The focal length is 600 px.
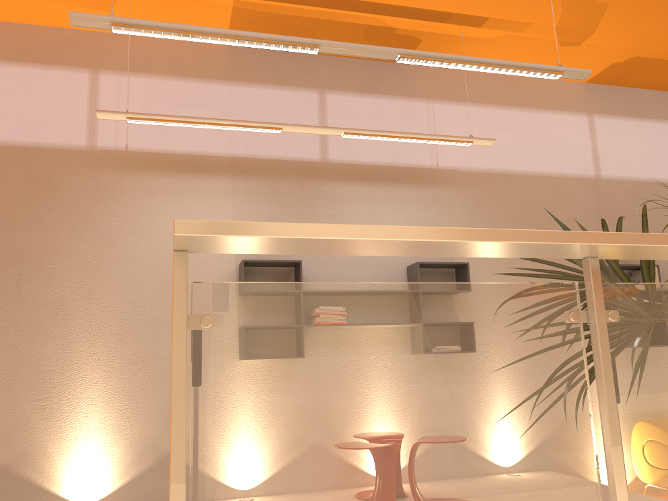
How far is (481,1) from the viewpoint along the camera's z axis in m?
4.85

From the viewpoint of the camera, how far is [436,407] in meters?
1.34

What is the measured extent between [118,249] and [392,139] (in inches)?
94.3

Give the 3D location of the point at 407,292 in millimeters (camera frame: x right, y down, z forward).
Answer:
(171, 98, 1381)

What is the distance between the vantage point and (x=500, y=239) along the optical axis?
1264 millimetres

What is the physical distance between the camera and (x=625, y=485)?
4.55 feet

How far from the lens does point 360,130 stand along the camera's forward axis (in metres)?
4.79

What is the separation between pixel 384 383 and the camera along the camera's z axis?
132 cm

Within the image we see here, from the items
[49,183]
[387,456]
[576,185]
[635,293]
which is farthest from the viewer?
[576,185]

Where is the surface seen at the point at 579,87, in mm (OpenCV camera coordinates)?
(2596, -1721, 6317)

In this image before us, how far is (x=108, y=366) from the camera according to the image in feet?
15.0

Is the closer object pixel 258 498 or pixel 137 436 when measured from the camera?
pixel 258 498

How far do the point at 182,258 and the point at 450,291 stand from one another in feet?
2.03

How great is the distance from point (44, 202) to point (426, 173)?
10.8ft

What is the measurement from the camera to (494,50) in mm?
5630

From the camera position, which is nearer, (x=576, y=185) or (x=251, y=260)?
(x=251, y=260)

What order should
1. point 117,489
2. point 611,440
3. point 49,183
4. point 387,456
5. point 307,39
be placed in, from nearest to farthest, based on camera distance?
point 387,456
point 611,440
point 307,39
point 117,489
point 49,183

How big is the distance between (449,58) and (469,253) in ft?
8.63

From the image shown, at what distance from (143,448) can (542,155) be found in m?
4.57

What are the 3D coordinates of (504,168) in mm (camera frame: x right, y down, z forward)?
(1674, -807, 5873)

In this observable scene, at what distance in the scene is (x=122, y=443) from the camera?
4.50 meters

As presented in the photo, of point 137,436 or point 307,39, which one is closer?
point 307,39

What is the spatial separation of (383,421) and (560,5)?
186 inches
